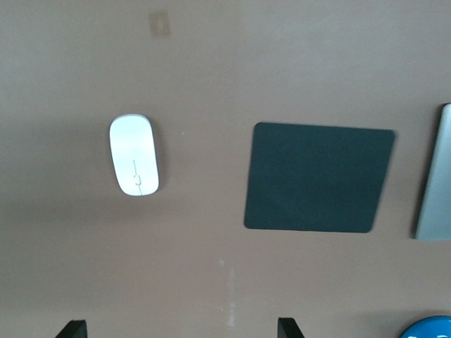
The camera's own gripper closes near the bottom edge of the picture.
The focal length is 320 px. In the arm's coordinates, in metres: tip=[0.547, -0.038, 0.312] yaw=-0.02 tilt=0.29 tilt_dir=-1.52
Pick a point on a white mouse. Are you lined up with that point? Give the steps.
White mouse: pixel (130, 130)
Going straight down, the gripper lands at: (191, 163)
Gap right in the picture ≈ -0.080 m
Gap up in the picture ≈ 0.051 m
Picture right, in the arm's axes = (cos(yaw), sin(yaw)) = (cos(-0.02), sin(-0.02)) = (1.000, -0.020)
Picture up, in the arm's axes = (-sin(yaw), cos(yaw)) = (0.020, 1.000)
Move = gap right * picture right + gap up * picture up = -0.080 * (1.000, -0.020) + 0.051 * (0.020, 1.000) = (-0.079, 0.053) m
Goal = tip + move = (0.547, -0.038) + (-0.079, 0.053) = (0.468, 0.015) m
Distance to move = sqrt((-0.079)^2 + 0.053^2) = 0.095 m
Lined up (within 0.02 m)? 0.095 >= 0.02, so no
